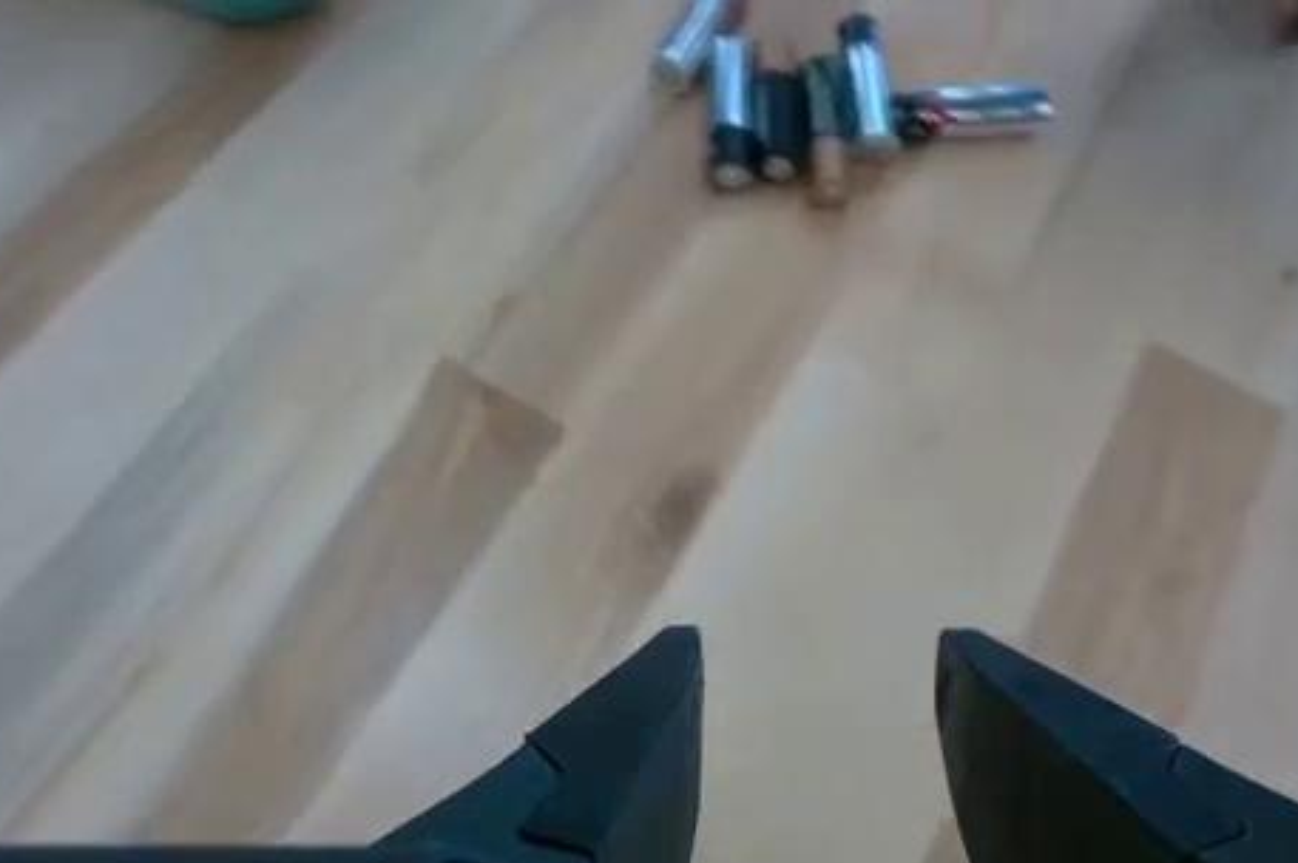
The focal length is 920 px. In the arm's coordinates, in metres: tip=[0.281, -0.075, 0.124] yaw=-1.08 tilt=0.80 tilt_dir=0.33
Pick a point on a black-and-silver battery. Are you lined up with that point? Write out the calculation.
Black-and-silver battery: at (734, 160)
Where the gripper would land if it went straight down: (700, 813)
Gap right in the image ≈ 0.003 m
Gap up in the image ≈ 0.179 m
Image right, in the arm's axes = (cos(yaw), sin(yaw)) = (cos(-1.08), sin(-1.08)) = (0.471, -0.882)
Image up, in the arm's axes = (-sin(yaw), cos(yaw)) = (0.882, 0.471)
Move = gap right × image right + gap up × image up = 0.003 × (0.471, -0.882) + 0.179 × (0.882, 0.471) = (0.159, 0.082) m
New position = tip + move = (0.281, -0.075) + (0.159, 0.082) = (0.440, 0.007) m
Distance to move = √(0.159² + 0.082²) = 0.179 m
Lined up (within 0.02 m)? 0.179 ≥ 0.02, so no
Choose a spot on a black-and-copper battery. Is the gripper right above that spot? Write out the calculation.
Black-and-copper battery: at (782, 117)
Where the gripper would land if it went straight down: (700, 813)
Gap right in the image ≈ 0.017 m
Gap up in the image ≈ 0.195 m
Image right, in the arm's axes = (cos(yaw), sin(yaw)) = (cos(-1.08), sin(-1.08)) = (0.471, -0.882)
Image up, in the arm's axes = (-sin(yaw), cos(yaw)) = (0.882, 0.471)
Move = gap right × image right + gap up × image up = 0.017 × (0.471, -0.882) + 0.195 × (0.882, 0.471) = (0.180, 0.077) m
New position = tip + move = (0.281, -0.075) + (0.180, 0.077) = (0.461, 0.002) m
Distance to move = √(0.180² + 0.077²) = 0.196 m
Lined up (within 0.02 m)? 0.196 ≥ 0.02, so no
